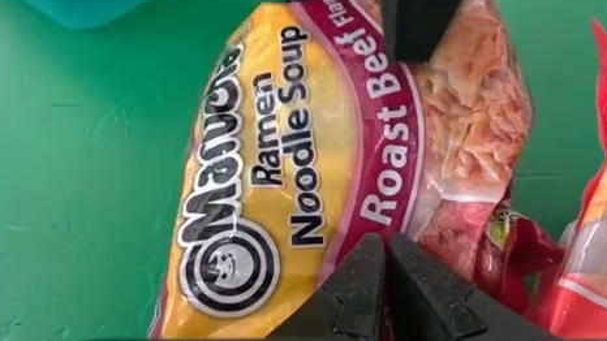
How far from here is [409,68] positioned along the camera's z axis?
11.8cm

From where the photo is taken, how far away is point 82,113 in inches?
7.31

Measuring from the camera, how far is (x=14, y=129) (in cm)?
18.6

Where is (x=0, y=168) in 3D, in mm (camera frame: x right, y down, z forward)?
(-115, -1, 173)

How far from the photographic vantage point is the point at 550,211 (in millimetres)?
123

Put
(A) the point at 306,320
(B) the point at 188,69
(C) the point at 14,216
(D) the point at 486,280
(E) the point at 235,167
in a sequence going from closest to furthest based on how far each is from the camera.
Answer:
(A) the point at 306,320
(D) the point at 486,280
(E) the point at 235,167
(C) the point at 14,216
(B) the point at 188,69

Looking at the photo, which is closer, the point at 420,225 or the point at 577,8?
the point at 420,225

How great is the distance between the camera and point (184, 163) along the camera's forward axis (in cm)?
15.9

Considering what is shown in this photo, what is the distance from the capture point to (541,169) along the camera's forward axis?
130 millimetres

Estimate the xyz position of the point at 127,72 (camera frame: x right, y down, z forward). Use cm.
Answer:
(-7.8, -4.4, 19.8)

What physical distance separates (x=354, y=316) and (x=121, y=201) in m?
0.115

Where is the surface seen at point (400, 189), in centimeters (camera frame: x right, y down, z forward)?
(2.6, 0.5, 11.0)

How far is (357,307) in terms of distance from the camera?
0.066m

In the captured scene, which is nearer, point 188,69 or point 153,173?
point 153,173

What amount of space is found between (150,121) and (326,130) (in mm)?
88

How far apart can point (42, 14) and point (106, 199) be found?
14.3 cm

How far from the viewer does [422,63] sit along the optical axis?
108 mm

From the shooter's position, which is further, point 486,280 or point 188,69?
point 188,69

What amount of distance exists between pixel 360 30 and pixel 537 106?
0.242 feet

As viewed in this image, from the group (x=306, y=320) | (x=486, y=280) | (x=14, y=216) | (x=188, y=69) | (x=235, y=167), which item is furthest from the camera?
(x=188, y=69)

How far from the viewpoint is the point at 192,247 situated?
0.110 meters

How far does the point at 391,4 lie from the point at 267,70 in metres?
0.044

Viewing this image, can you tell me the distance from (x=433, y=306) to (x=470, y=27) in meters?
0.088
